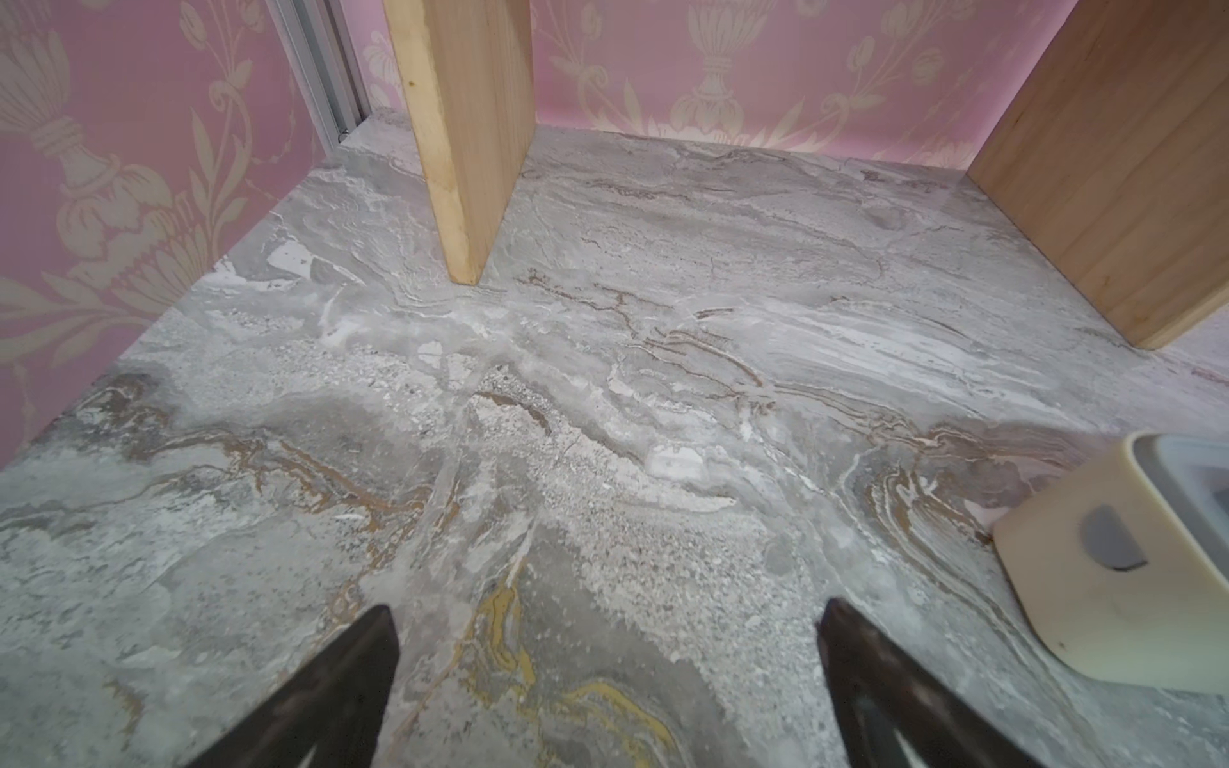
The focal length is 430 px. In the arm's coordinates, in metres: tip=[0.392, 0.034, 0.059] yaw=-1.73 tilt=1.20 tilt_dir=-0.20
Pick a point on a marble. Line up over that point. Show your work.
Marble: at (765, 363)
Where the gripper would land: (596, 668)
Offset right in the image ~ 0.083 m
Offset up in the image ~ 0.123 m
Image right, in the arm's axes = (cos(yaw), sin(yaw)) = (cos(-1.73), sin(-1.73)) = (-0.159, -0.987)
Image up, in the arm's axes = (-sin(yaw), cos(yaw)) = (0.987, -0.159)
Move = offset right * image right + offset up * image up = 0.083 * (-0.159, -0.987) + 0.123 * (0.987, -0.159) = (0.108, -0.101) m
New position = tip + move = (0.392, 0.034) + (0.108, -0.101) = (0.500, -0.067) m
Length of the move = sqrt(0.108**2 + (-0.101)**2) = 0.148 m
Already lined up (within 0.02 m)? 0.148 >= 0.02, so no
